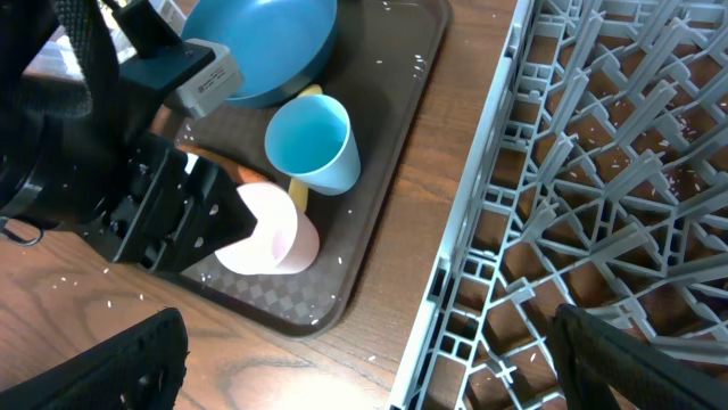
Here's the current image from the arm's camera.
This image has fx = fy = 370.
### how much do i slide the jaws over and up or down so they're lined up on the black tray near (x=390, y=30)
right by 3.2 centimetres, up by 7.6 centimetres

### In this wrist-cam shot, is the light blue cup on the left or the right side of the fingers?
left

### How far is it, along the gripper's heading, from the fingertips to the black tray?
40.3 centimetres

